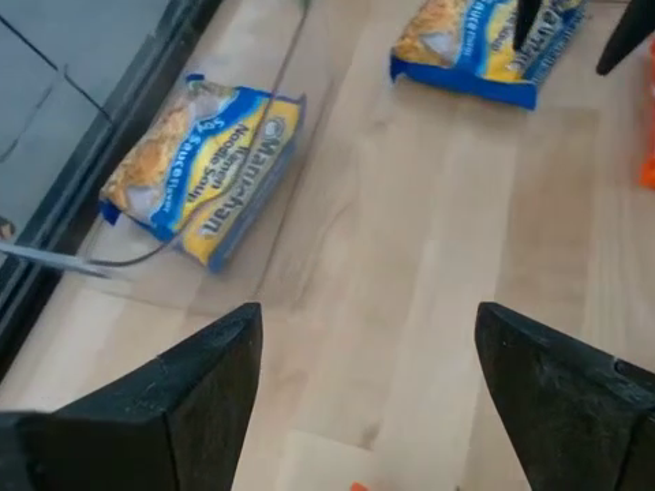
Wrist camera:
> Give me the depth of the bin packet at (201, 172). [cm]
29.4 cm
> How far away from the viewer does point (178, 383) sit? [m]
0.065 m
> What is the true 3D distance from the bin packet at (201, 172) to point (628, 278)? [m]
0.264 m
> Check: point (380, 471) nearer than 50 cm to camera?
Yes
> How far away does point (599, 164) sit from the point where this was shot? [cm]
27.5 cm
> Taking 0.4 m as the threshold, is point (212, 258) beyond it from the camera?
No
